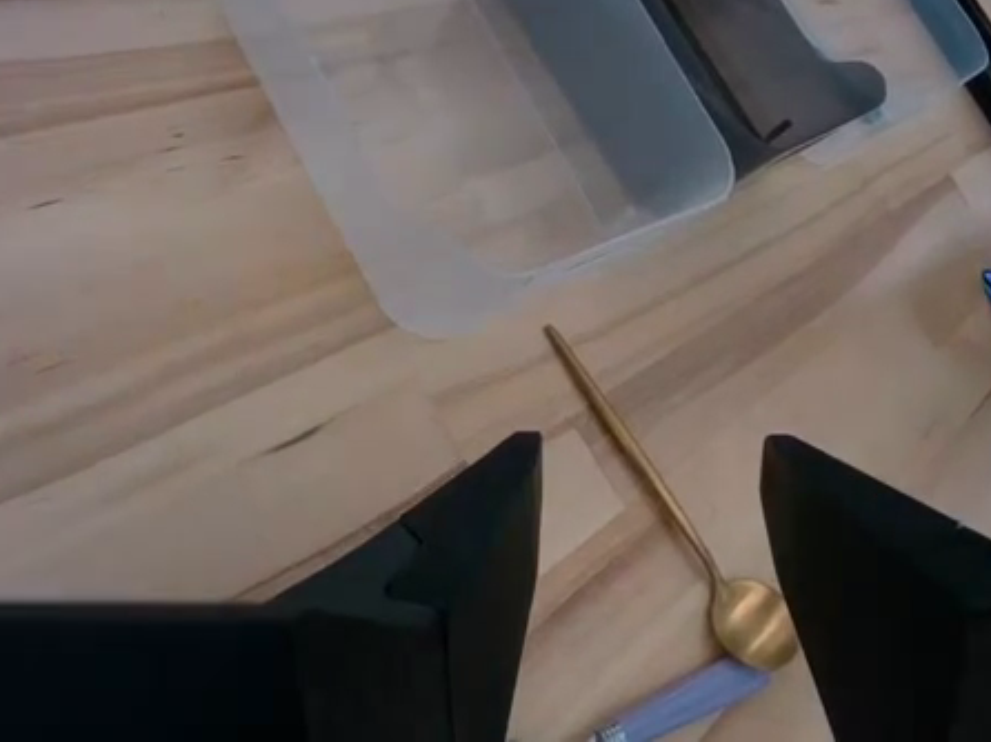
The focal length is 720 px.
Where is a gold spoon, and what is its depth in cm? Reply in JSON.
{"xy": [754, 629], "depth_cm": 30.3}
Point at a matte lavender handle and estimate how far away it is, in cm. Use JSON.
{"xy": [723, 683], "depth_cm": 29.6}
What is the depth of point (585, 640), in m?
0.279
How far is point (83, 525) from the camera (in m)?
0.210
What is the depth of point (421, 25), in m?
0.340
